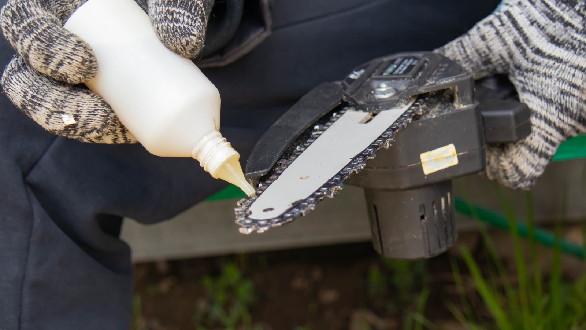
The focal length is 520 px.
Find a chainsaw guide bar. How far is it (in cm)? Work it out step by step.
Position in the image: (341, 134)
Opposite edges: (236, 212), (444, 57)
Size in the image = sqrt((444 - 236)^2 + (212 - 57)^2) = 259 px
Actual size ≈ 17.6 cm
Depth = focal length * actual size / size in the image = 520 * 17.6 / 259 = 35.3 cm
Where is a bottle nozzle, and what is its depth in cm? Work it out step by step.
Position in the image: (221, 160)
Opposite edges: (201, 138), (252, 194)
Size in the image = sqrt((252 - 201)^2 + (194 - 138)^2) = 76 px
Actual size ≈ 4.7 cm
Depth = focal length * actual size / size in the image = 520 * 4.7 / 76 = 32.2 cm
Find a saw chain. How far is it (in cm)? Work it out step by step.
Position in the image: (331, 183)
Opposite edges: (240, 225), (431, 93)
Size in the image = sqrt((431 - 240)^2 + (225 - 93)^2) = 232 px
Actual size ≈ 13.6 cm
Depth = focal length * actual size / size in the image = 520 * 13.6 / 232 = 30.5 cm
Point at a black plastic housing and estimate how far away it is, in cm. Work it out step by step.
Position in the image: (400, 167)
Opposite edges: (245, 171), (529, 124)
Size in the image = sqrt((529 - 245)^2 + (171 - 124)^2) = 288 px
Actual size ≈ 21.4 cm
Depth = focal length * actual size / size in the image = 520 * 21.4 / 288 = 38.6 cm
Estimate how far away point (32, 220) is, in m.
0.39
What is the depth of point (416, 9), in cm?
47.6
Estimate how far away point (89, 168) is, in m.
0.42
